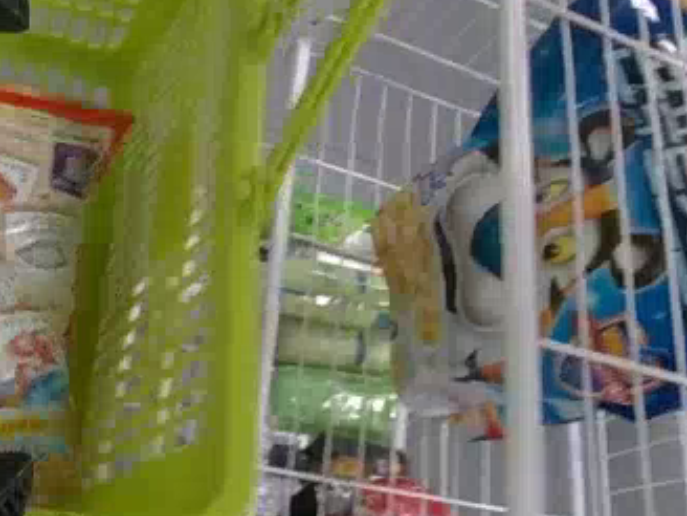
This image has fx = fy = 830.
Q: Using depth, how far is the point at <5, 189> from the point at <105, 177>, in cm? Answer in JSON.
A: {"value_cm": 6.5}
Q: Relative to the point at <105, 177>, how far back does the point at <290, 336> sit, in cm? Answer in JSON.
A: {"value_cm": 29.4}
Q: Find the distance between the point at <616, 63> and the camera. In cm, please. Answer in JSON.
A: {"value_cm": 47.4}
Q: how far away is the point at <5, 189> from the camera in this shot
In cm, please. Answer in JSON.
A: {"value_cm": 45.8}
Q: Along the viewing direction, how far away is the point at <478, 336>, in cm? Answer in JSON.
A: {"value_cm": 50.4}
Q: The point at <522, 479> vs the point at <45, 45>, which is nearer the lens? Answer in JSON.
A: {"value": "point at <522, 479>"}
